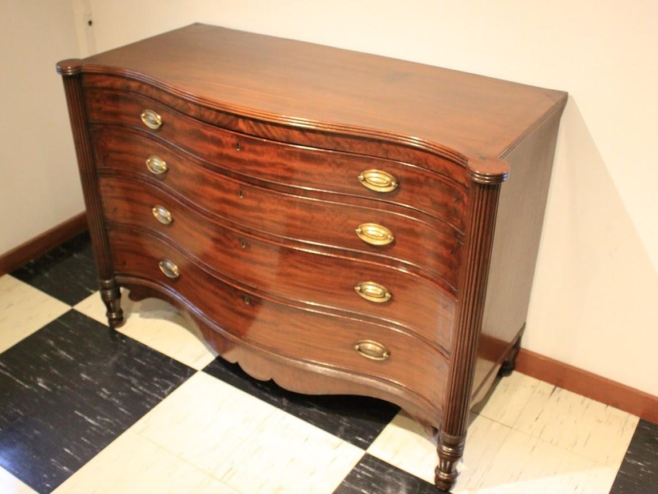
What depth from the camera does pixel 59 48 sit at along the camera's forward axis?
2465 millimetres

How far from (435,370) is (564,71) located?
2.50ft

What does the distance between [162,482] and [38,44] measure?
5.06 feet

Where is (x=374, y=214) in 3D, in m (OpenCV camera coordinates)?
(0.10, -0.07, 1.52)

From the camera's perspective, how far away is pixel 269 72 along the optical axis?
5.72 feet

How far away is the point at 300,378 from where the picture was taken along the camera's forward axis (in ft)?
6.00

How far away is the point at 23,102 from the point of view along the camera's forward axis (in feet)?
7.86

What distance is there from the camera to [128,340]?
2.16 metres

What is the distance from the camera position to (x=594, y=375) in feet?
6.38

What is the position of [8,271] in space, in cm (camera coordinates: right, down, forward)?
(-112, 8, 246)

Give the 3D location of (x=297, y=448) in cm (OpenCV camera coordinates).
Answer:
(-8, 51, 179)

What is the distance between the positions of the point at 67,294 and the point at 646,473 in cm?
181

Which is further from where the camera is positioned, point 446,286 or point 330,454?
point 330,454

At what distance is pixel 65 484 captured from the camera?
5.55ft

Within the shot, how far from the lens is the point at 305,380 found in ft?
6.00

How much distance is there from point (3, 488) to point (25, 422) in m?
0.22

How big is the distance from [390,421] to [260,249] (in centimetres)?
59

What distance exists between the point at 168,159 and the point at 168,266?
13.7 inches

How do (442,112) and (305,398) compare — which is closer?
(442,112)

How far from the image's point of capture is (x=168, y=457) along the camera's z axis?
69.6 inches
